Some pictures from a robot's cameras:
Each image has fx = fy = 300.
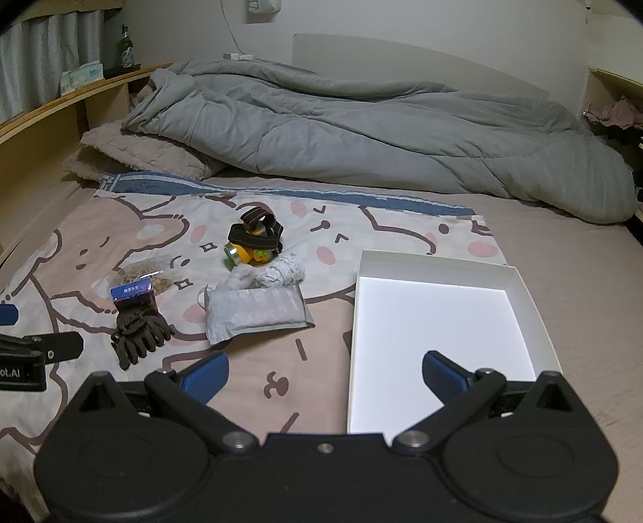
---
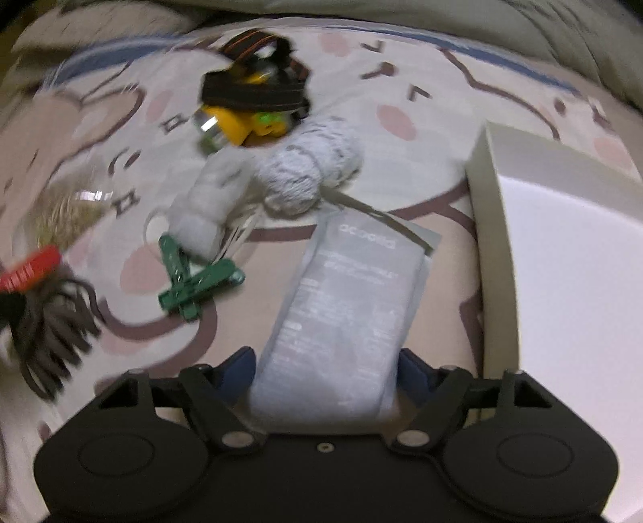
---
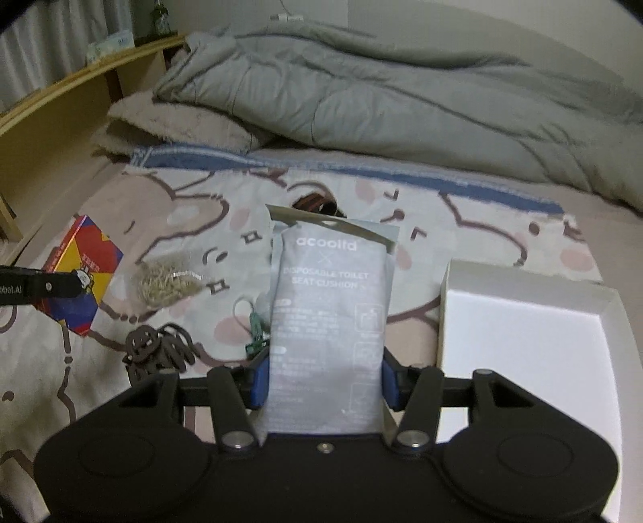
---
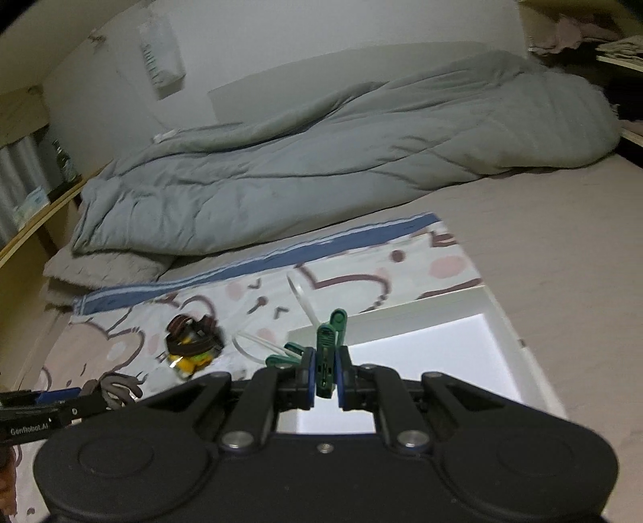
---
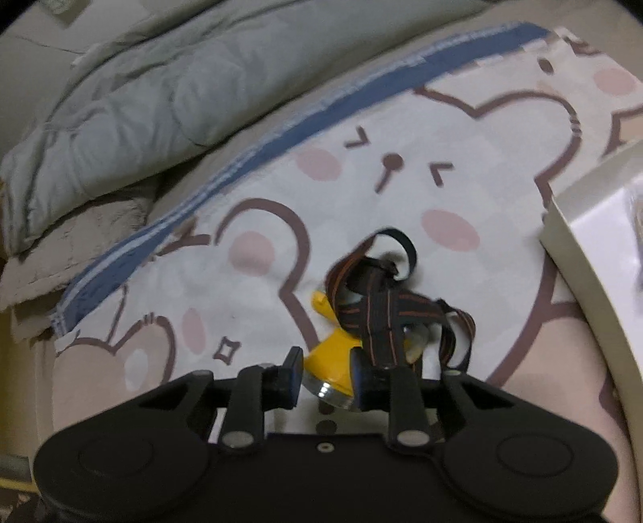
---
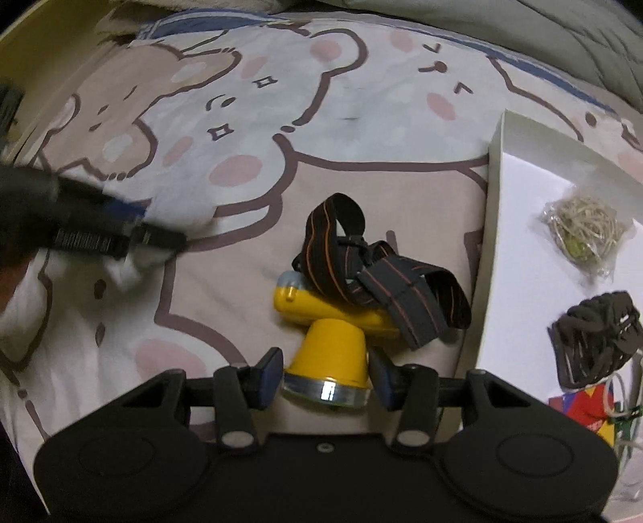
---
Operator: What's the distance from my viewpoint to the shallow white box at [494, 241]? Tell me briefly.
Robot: Depth: 16.7 cm.
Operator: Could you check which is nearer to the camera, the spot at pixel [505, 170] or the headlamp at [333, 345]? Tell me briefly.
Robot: Closer: the headlamp at [333, 345]
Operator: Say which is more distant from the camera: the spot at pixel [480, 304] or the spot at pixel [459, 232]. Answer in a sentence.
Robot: That's the spot at pixel [459, 232].
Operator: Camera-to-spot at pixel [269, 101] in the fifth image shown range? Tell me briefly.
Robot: Around 37.3 cm.
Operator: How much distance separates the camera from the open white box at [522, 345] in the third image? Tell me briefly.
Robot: Roughly 29.1 cm.
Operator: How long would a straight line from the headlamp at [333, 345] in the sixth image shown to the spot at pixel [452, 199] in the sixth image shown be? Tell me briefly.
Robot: About 16.2 cm.
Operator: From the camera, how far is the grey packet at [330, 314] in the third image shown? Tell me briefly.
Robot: Maybe 13.0 cm.
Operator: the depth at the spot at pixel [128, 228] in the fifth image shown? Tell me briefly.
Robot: Around 40.3 cm.
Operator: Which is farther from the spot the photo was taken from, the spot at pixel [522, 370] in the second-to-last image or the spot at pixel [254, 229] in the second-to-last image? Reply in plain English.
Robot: Looks like the spot at pixel [254, 229] in the second-to-last image.
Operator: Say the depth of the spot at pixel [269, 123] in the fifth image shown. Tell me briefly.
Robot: Looks like 38.5 cm.
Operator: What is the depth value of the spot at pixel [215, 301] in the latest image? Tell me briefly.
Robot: 20.6 cm.
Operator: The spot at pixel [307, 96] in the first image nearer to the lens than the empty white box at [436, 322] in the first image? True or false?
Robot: False
